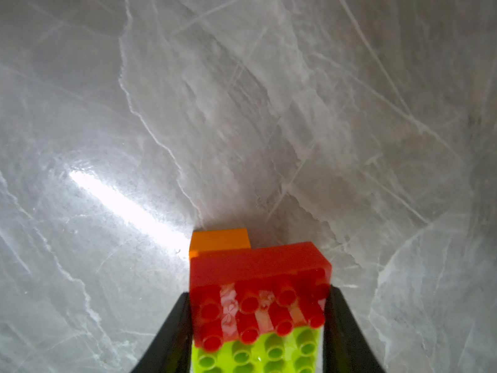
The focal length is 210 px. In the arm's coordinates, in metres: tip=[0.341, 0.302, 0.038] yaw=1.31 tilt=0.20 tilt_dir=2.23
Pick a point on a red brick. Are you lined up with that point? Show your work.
Red brick: pixel (260, 268)
Going straight down, the gripper lands at: (241, 305)
Error right in the image: about 0.008 m
Error up in the image: about 0.017 m
Image right, in the arm's axes = (cos(yaw), sin(yaw)) = (cos(1.31), sin(1.31)) = (0.258, 0.966)
Image up, in the arm's axes = (-sin(yaw), cos(yaw)) = (-0.966, 0.258)
Move = error right * image right + error up * image up = 0.008 * (0.258, 0.966) + 0.017 * (-0.966, 0.258) = (-0.014, 0.012) m
New position = tip + move = (0.341, 0.302) + (-0.014, 0.012) = (0.327, 0.314) m
Distance to move = sqrt((-0.014)^2 + 0.012^2) = 0.018 m
Lined up (within 0.02 m)? 0.018 < 0.02, so yes
